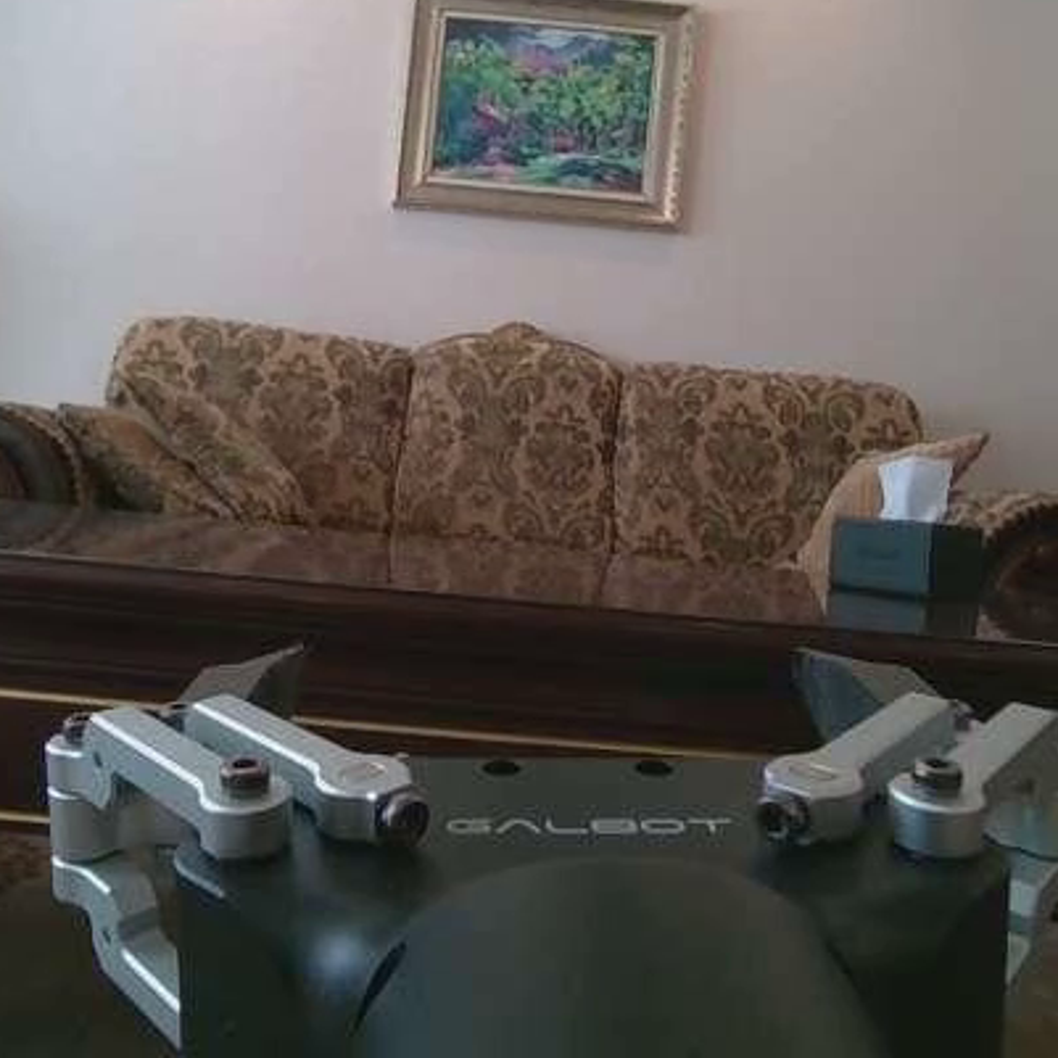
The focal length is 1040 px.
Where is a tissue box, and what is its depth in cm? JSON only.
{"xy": [898, 558], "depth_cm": 105.6}
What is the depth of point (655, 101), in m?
2.776
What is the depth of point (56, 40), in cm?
280.0
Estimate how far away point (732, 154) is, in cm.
277.9
